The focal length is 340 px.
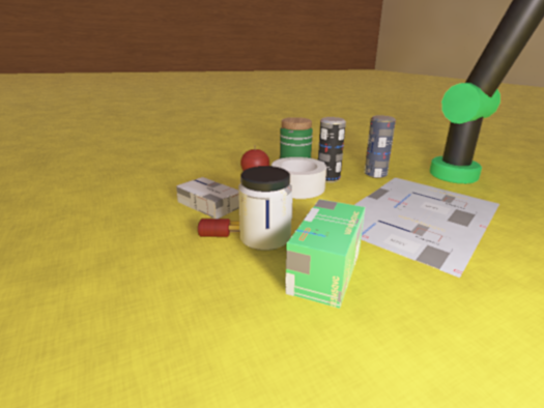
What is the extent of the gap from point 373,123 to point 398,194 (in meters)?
0.16

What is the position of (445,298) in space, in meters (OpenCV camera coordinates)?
(0.207, 0.113, 0.398)

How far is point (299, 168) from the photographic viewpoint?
72.7 centimetres

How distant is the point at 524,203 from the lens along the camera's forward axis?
640 millimetres

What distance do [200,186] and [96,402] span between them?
382 millimetres

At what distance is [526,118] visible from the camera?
4.731ft

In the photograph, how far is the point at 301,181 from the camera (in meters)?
0.64

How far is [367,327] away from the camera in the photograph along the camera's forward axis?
0.36 meters

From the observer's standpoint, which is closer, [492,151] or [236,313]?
[236,313]

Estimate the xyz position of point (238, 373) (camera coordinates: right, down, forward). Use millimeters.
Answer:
(-29, 152, 312)

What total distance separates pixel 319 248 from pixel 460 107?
0.53 metres

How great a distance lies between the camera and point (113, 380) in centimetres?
30.7

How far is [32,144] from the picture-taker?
3.195 feet

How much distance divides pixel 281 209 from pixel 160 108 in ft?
4.15

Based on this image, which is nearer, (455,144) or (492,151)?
(455,144)

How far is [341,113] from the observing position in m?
1.48

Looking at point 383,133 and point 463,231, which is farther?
point 383,133
